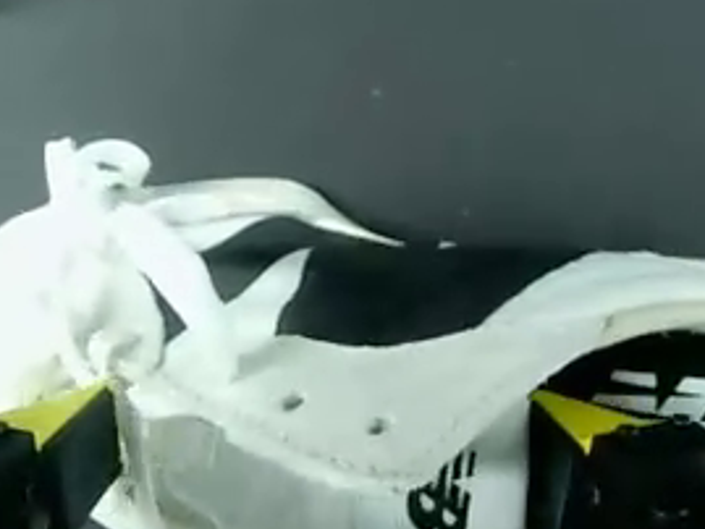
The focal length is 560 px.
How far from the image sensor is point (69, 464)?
0.086 m

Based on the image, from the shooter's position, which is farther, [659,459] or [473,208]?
[473,208]

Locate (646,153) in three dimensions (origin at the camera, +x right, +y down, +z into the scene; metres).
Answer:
(0.099, -0.034, 0.165)

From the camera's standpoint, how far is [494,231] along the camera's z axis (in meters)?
0.174

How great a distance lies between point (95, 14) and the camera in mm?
207

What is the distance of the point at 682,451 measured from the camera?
70 millimetres

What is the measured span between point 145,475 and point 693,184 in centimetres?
18.3

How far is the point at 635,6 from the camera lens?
0.165 meters

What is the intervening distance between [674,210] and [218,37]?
0.581ft

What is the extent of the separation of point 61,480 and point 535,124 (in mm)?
166

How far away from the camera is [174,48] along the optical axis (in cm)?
19.8

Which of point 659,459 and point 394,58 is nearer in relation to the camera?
point 659,459

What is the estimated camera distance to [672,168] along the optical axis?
0.163 meters

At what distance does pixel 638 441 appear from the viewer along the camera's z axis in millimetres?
77

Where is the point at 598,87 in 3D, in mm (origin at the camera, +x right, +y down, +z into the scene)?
(85, -57, 168)

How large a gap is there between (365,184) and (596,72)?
89mm

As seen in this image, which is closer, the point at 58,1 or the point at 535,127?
the point at 535,127
